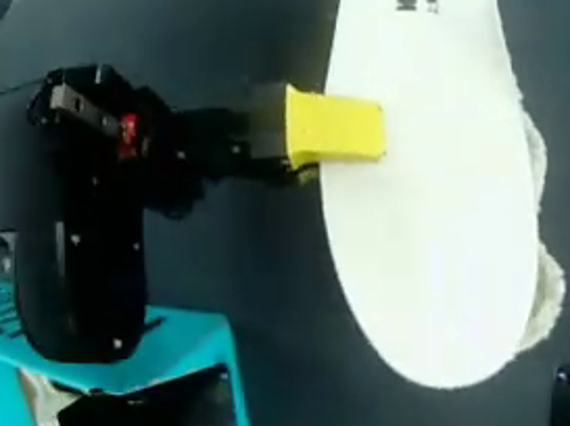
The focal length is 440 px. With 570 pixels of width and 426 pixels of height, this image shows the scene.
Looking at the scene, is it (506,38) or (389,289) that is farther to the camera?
(506,38)

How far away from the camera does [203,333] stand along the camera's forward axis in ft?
1.18

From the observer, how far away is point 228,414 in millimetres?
105

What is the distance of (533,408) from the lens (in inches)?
12.25

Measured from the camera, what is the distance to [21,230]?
0.477 feet

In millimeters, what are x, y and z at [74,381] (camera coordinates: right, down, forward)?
(-156, 113, 272)

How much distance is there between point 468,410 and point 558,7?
34.6 cm

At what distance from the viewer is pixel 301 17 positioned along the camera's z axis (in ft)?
1.10

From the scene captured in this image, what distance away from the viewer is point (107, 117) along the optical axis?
0.14 metres

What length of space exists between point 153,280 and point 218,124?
297 mm

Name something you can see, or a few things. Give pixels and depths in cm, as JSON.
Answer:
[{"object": "insole", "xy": [431, 126], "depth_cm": 16.0}]

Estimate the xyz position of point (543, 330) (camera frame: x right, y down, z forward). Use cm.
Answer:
(11.8, 5.6, 17.5)

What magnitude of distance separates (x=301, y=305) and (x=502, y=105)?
255mm

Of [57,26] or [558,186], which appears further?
[57,26]

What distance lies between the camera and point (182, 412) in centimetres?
8.2

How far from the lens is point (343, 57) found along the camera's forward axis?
6.71 inches

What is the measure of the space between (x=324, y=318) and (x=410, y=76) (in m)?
0.24

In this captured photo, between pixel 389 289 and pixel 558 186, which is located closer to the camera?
pixel 389 289
